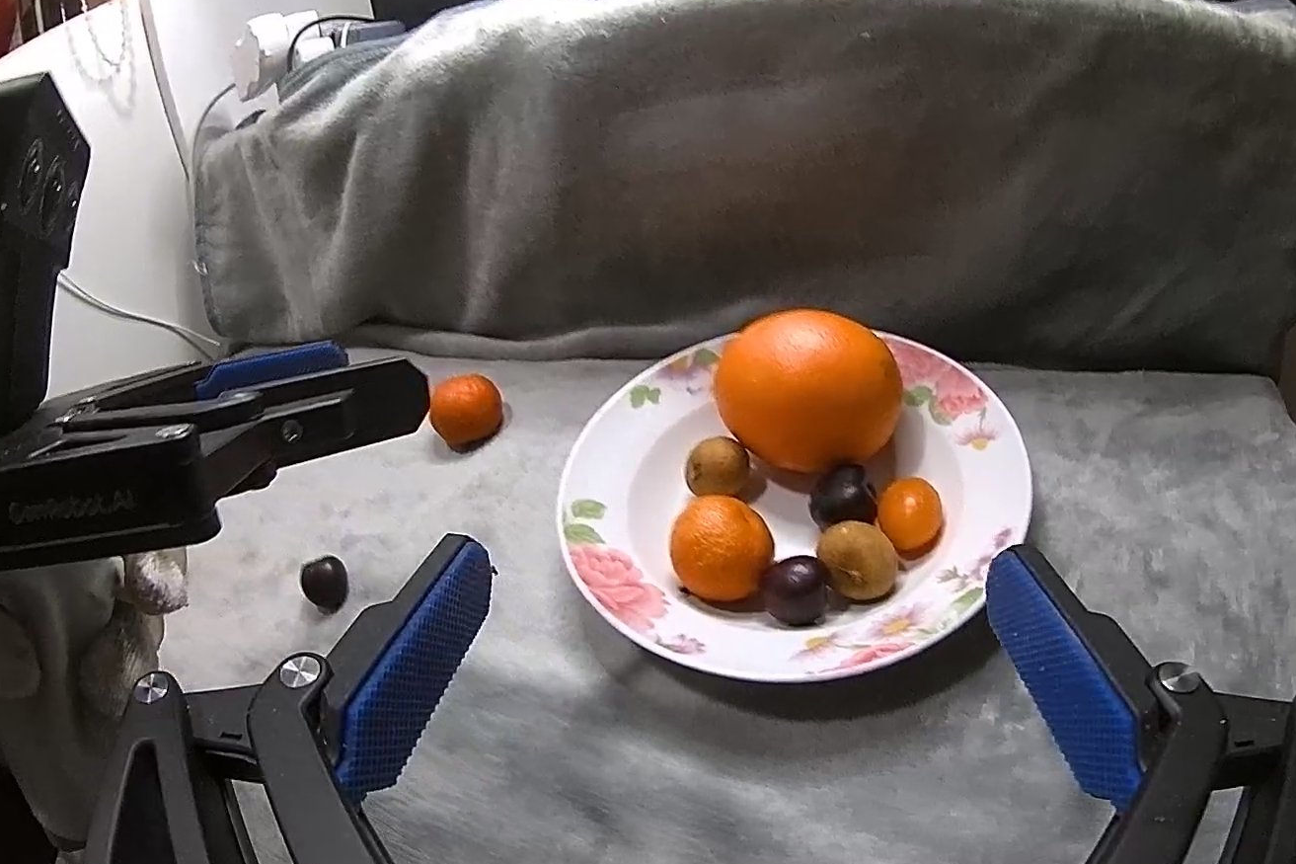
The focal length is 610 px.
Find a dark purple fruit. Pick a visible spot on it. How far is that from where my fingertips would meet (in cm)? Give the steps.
Where the fingertips would meet: pixel (739, 540), depth ≈ 12.9 cm
Dark purple fruit: pixel (793, 585), depth ≈ 18.6 cm
Ahead = object depth − fingertip depth = 18.6 − 12.9 = 5.7 cm
Right of the fingertips ≈ 1.8 cm
Down from the fingertips ≈ 3.1 cm
Straight-line distance = √(ahead² + right² + down²) = √(5.7² + 1.8² + 3.1²) = 6.7 cm
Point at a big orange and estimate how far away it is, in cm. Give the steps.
Position in the image: (804, 384)
Opposite edges: (714, 391), (901, 391)
Apparent size = 901 − 714 = 187 px
Real size ≈ 7.3 cm
Depth = focal length × real size / apparent size = 610 × 7.3 / 187 = 23.8 cm
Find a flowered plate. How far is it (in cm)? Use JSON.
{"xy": [623, 491], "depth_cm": 24.0}
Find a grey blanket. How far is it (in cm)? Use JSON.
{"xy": [640, 843], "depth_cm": 13.9}
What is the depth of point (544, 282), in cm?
33.7
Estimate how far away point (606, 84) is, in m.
0.26
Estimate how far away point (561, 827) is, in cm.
14.3
